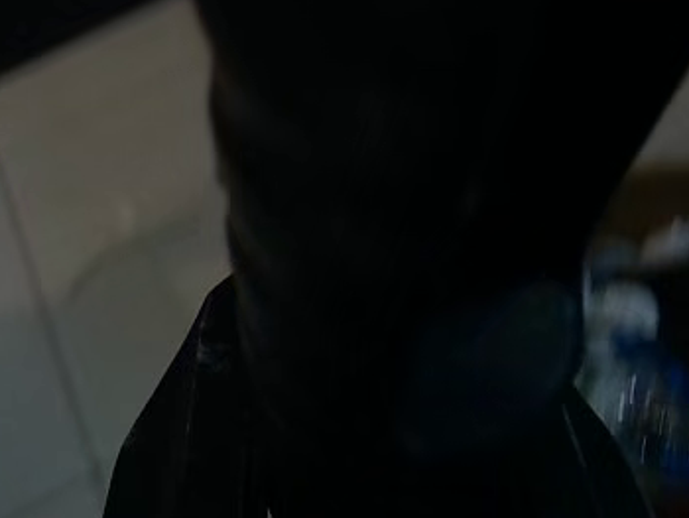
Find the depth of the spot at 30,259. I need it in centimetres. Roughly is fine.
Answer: The camera is separated from the spot at 30,259 by 100 cm.
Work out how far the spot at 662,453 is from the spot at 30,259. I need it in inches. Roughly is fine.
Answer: The real-world distance between the spot at 662,453 and the spot at 30,259 is approximately 30 in.
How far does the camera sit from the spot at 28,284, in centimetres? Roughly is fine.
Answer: The estimated depth of the spot at 28,284 from the camera is 98 cm.
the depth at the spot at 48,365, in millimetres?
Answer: The estimated depth of the spot at 48,365 from the camera is 912 mm.
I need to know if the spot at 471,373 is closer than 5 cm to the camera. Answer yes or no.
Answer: no
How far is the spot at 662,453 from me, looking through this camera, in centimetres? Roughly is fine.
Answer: Along the camera's viewing axis, the spot at 662,453 is 64 cm out.
